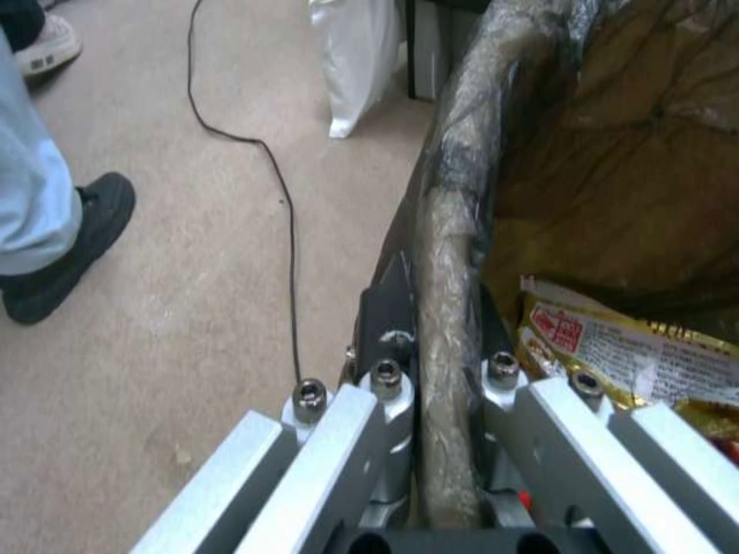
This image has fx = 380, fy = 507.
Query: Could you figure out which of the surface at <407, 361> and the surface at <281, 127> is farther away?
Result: the surface at <281, 127>
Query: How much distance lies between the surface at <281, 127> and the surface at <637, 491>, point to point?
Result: 89.7 cm
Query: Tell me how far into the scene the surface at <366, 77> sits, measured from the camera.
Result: 76.8 cm
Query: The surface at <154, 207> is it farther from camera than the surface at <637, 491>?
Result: yes
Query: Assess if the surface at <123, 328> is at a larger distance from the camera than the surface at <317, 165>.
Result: no
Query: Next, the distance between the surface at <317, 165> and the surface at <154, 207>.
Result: 34.2 cm
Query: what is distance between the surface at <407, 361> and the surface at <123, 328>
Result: 67.1 cm
